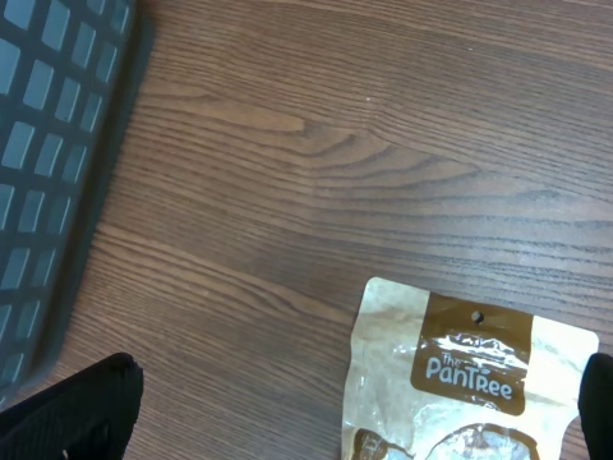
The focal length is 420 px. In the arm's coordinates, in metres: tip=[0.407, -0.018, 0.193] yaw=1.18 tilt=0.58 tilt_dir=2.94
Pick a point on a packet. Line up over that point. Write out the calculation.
Packet: at (464, 377)
Where the gripper would land: (388, 312)
Error right in the image ≈ 0.050 m
Error up in the image ≈ -0.039 m
Image right, in the arm's axes = (cos(yaw), sin(yaw)) = (cos(1.18), sin(1.18)) = (0.381, 0.925)
Image up, in the arm's axes = (-sin(yaw), cos(yaw)) = (-0.925, 0.381)
Move = error right × image right + error up × image up = 0.050 × (0.381, 0.925) + (-0.039) × (-0.925, 0.381) = (0.055, 0.031) m
Goal = tip + move = (0.407, -0.018) + (0.055, 0.031) = (0.462, 0.013) m
Length of the move = √(0.055² + 0.031²) = 0.063 m
Already lined up (within 0.02 m)? 0.063 ≥ 0.02, so no
